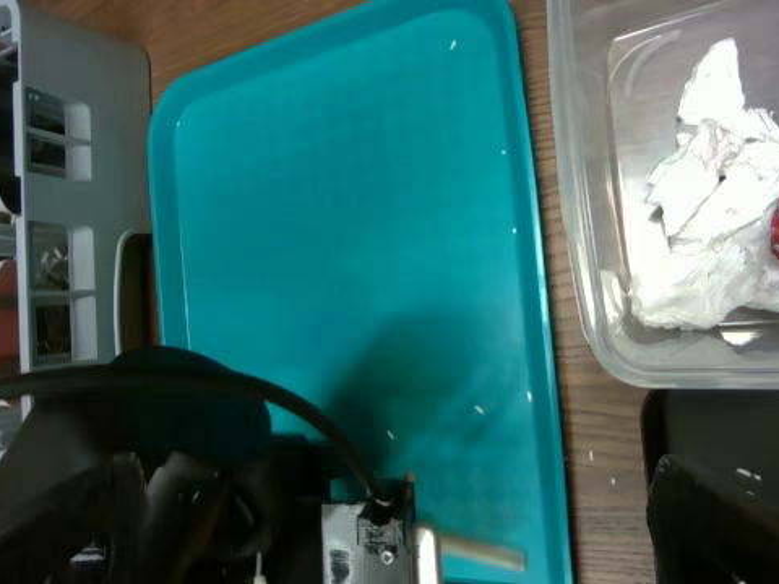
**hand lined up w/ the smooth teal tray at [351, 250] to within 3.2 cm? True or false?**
false

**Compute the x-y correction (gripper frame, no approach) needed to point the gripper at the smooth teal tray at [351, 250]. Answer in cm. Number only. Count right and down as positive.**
-3.1, 5.3

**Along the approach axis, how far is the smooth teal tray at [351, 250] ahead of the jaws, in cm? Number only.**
26.4

